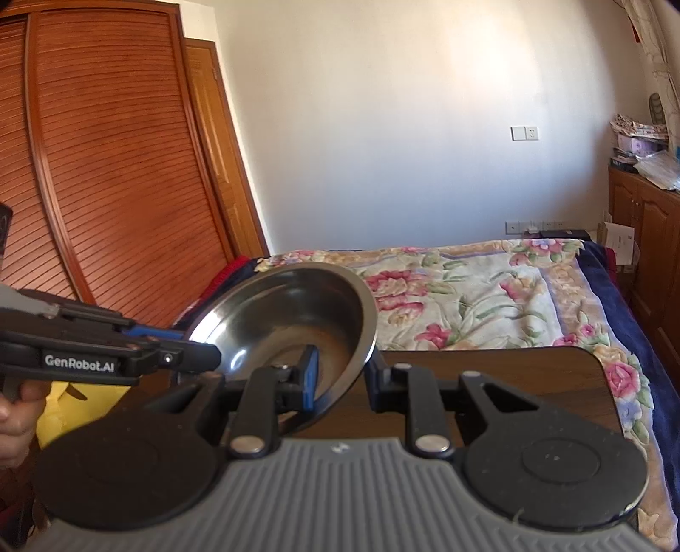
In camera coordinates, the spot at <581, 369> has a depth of 28 cm.
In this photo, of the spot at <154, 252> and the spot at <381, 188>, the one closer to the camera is the spot at <154, 252>.
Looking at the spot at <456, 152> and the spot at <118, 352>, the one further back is the spot at <456, 152>.
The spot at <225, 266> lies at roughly 136 cm from the camera.
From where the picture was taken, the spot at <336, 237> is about 229 cm away.
